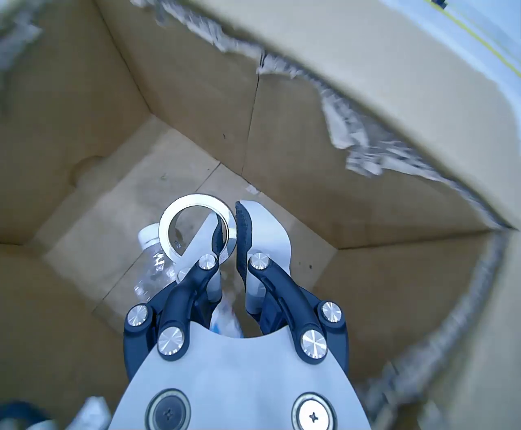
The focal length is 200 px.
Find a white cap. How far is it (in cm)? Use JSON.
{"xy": [149, 235], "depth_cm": 18.9}
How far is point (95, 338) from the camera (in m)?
0.182
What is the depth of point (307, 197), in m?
0.177
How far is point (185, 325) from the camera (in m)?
0.065
